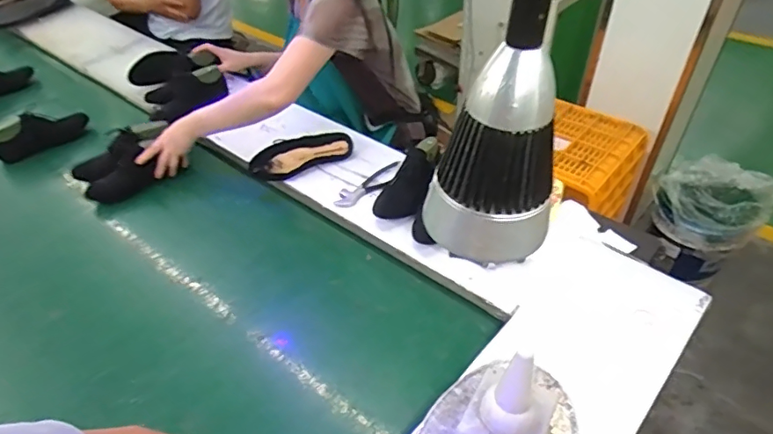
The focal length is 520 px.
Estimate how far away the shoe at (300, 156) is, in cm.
122.0
